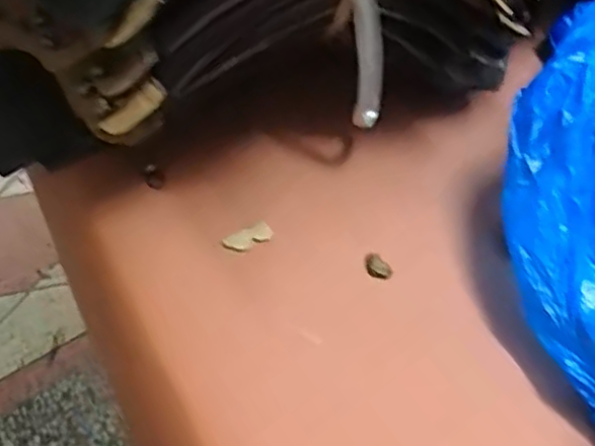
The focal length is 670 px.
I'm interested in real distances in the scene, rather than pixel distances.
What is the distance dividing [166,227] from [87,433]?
2.797ft

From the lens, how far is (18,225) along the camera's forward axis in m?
1.302

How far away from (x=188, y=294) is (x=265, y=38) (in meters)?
0.126

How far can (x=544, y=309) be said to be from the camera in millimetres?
283

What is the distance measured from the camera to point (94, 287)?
0.335 m

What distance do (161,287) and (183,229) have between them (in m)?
0.031

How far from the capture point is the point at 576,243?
28.9cm

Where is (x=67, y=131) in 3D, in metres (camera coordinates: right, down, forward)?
(-0.127, -0.050, 0.358)

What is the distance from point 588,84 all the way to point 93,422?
98.0 centimetres

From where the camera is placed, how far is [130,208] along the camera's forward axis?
336 mm

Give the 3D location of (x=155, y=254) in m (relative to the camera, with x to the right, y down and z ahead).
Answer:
(-0.072, 0.016, 0.329)

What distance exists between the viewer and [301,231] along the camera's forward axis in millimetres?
328

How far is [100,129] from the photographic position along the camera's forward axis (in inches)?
11.86

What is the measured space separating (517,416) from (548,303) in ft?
0.166

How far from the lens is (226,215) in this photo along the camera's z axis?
332mm

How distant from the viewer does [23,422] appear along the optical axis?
42.24 inches

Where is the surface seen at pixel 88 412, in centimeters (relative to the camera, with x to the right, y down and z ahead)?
(-34.9, 31.4, 107.9)

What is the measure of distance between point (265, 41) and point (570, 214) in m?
0.150
